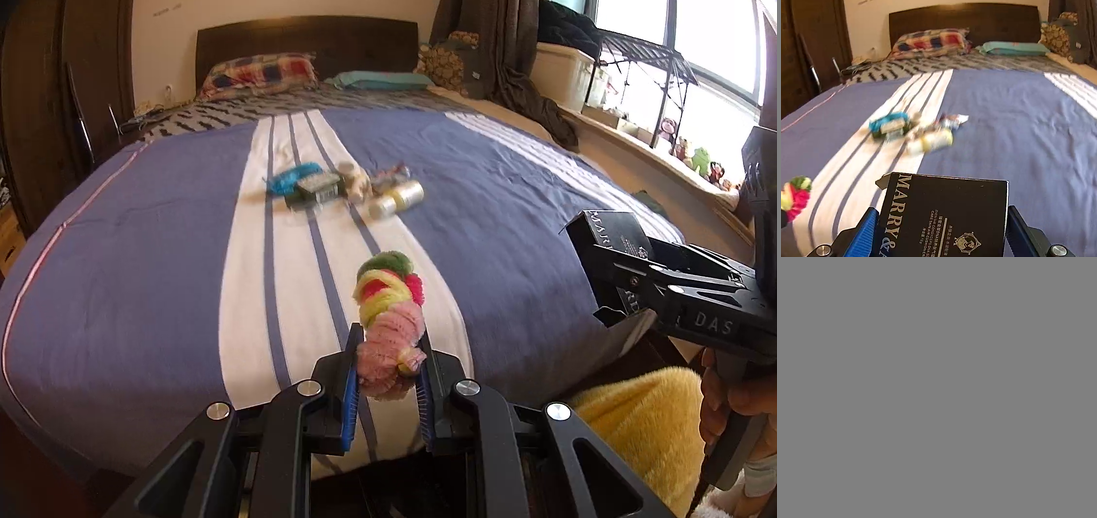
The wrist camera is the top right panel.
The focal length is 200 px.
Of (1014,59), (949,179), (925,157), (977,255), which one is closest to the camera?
(977,255)

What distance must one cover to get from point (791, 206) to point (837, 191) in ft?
0.486

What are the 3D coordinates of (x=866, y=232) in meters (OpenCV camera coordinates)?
(-0.036, 0.049, 0.085)

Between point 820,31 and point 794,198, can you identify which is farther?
point 820,31

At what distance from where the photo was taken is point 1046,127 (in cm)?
40.8

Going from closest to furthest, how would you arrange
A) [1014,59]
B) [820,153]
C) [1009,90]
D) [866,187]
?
[866,187] < [820,153] < [1009,90] < [1014,59]

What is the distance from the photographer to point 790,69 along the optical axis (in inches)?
51.54

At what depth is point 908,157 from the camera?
34.7 cm

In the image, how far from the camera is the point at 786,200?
14.0 centimetres

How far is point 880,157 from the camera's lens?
1.186 ft

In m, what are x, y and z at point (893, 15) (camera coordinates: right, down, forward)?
(-0.453, -1.167, 1.813)

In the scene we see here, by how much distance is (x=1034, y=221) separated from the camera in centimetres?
20.2

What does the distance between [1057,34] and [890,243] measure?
1821mm

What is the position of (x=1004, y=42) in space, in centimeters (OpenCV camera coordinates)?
(52.4, -70.8, 149.0)

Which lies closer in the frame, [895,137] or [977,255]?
[977,255]

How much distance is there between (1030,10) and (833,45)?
6.498 ft

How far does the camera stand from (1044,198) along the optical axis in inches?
8.88

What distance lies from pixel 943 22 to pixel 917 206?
6.492 feet

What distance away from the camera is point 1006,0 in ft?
5.268

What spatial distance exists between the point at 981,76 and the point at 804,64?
1.525 metres

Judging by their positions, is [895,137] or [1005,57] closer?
[895,137]

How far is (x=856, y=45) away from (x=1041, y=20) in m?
1.971

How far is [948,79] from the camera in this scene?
0.828 m
